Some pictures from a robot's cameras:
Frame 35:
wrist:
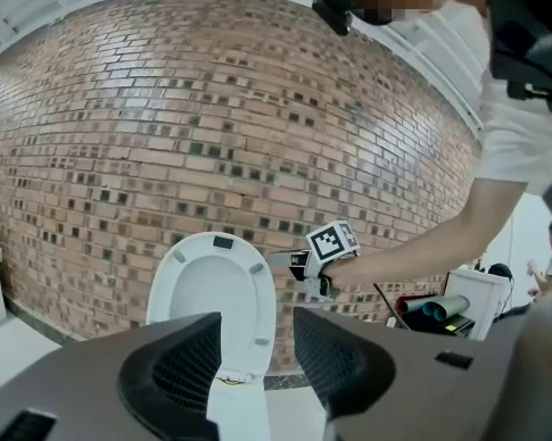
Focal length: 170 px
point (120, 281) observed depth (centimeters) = 53
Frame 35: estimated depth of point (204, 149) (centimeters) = 62
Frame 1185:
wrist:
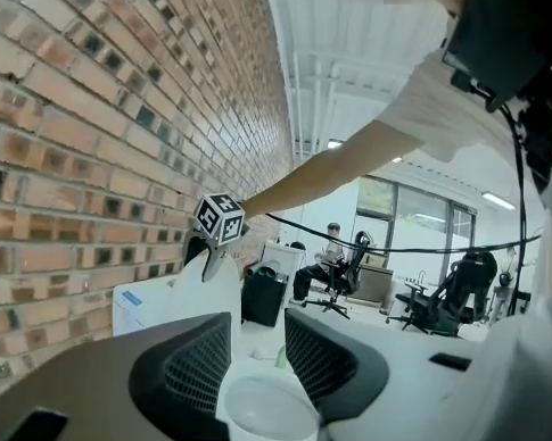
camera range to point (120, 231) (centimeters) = 33
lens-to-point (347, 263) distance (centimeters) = 215
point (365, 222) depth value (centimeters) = 352
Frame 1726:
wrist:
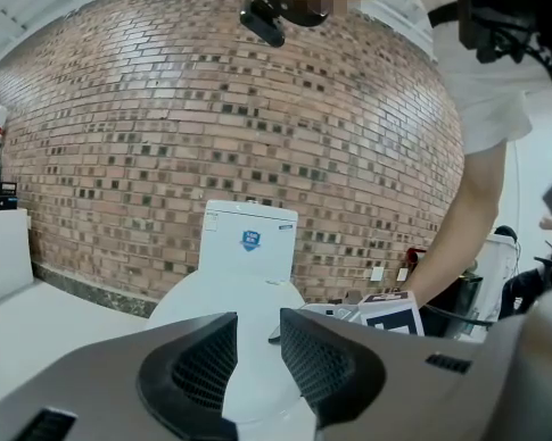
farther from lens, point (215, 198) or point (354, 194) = point (354, 194)
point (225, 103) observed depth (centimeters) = 72
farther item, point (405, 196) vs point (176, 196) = point (405, 196)
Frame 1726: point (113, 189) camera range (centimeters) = 64
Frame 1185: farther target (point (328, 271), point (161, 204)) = point (328, 271)
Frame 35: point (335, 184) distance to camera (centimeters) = 78
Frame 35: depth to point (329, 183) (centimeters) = 77
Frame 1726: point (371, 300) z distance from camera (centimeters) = 18
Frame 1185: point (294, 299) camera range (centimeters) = 242
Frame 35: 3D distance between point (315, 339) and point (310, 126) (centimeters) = 84
